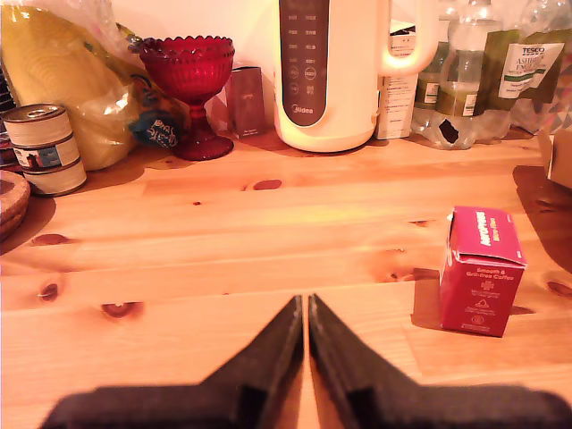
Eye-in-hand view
Can you tell how far point column 305, row 187 is from the camera (centimetres)?
54.1
So how far away from us is point column 427, row 209 in this picture (centimetres)?
47.9
Quick one: depth of point column 525, row 83 (centimetres)?
60.9
Say which is nearer to the lens: point column 403, row 254 or point column 349, row 46.
point column 403, row 254
How far from the camera would you say point column 420, row 273 is (centimetres)?
38.1
Tell me the distance from the viewpoint to point column 487, row 55. [centimetres]
58.9
